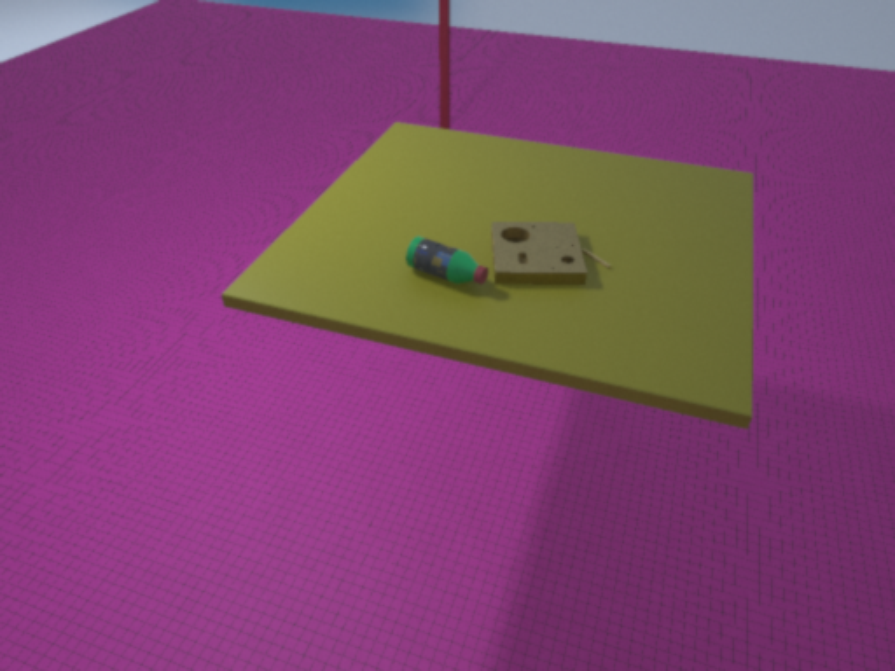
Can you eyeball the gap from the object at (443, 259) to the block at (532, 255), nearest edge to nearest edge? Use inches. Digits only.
0.5
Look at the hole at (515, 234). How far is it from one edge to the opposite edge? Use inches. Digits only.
2.2
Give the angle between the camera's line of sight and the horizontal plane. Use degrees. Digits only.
40
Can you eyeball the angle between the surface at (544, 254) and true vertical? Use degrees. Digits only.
90
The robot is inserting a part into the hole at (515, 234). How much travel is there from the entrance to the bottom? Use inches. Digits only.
0.9
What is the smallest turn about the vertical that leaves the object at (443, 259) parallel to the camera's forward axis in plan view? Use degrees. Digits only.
58
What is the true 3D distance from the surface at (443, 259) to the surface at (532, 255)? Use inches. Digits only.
6.5
